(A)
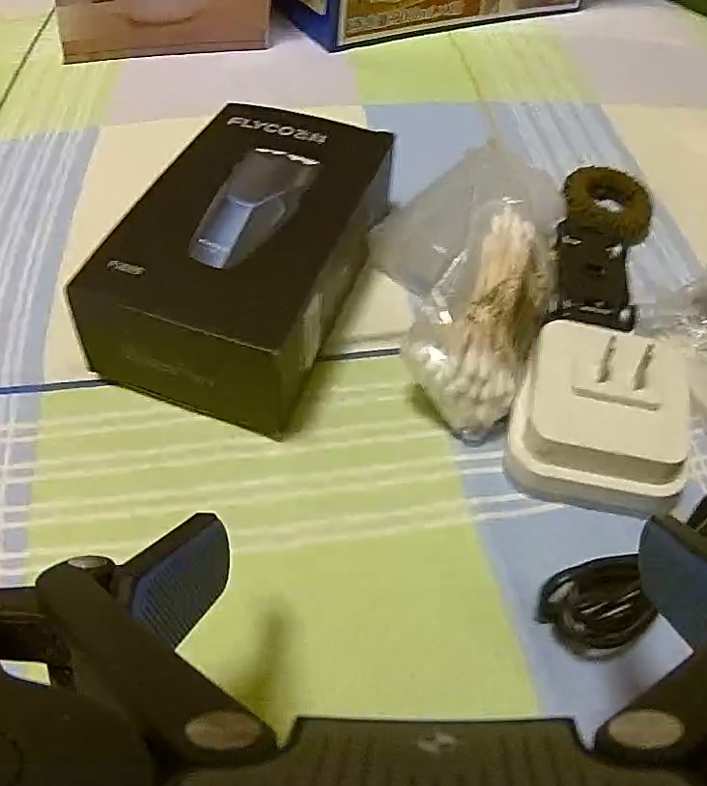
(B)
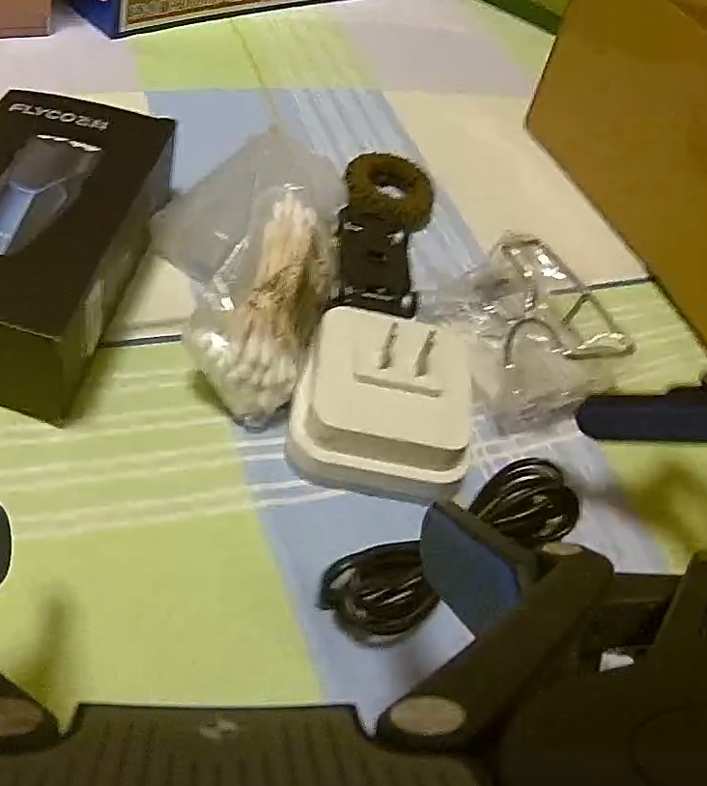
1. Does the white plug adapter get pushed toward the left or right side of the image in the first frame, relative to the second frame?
right
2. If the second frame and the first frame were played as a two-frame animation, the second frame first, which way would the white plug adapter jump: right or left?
right
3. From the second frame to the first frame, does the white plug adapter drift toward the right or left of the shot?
right
